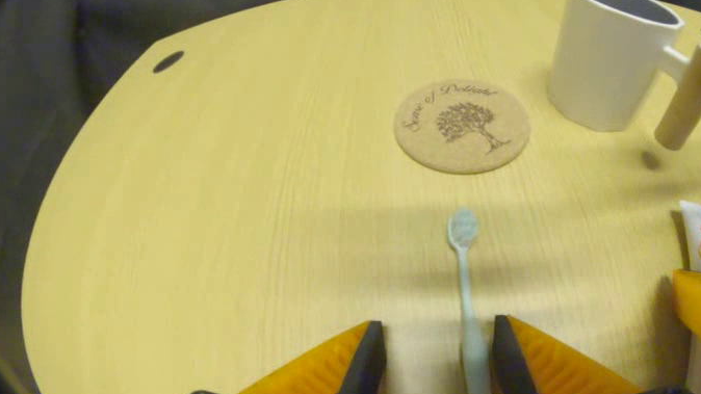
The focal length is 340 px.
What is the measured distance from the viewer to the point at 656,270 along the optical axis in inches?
5.17

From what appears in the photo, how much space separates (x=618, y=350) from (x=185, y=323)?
268 mm

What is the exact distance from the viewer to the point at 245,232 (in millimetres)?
222

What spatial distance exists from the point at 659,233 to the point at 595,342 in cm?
9.5

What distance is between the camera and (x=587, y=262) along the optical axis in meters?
0.150

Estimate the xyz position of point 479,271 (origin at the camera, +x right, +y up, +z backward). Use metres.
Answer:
(0.069, -0.047, -0.167)

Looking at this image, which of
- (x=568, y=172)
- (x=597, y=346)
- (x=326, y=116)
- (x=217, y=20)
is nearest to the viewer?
(x=597, y=346)

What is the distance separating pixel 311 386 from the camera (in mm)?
98

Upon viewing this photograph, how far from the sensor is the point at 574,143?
19.5 centimetres

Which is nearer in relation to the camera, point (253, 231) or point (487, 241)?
point (487, 241)

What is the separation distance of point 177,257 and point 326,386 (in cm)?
17.9

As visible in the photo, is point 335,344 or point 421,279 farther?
point 421,279

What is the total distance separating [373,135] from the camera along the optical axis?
0.240 meters

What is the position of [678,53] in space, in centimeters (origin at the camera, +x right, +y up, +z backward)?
(18.7, 10.3, -10.7)

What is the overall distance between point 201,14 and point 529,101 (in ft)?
2.339

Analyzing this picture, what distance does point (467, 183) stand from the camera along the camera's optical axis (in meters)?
0.199

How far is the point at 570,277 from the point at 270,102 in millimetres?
285

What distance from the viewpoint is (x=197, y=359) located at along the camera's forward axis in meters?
0.180

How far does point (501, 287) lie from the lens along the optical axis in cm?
15.9

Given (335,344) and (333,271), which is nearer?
(335,344)

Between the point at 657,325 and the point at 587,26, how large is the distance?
0.220 m

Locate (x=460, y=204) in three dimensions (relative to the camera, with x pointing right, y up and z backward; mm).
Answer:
(66, -5, -193)

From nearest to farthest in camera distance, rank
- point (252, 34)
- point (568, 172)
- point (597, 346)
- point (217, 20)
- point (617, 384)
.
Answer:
1. point (617, 384)
2. point (597, 346)
3. point (568, 172)
4. point (252, 34)
5. point (217, 20)
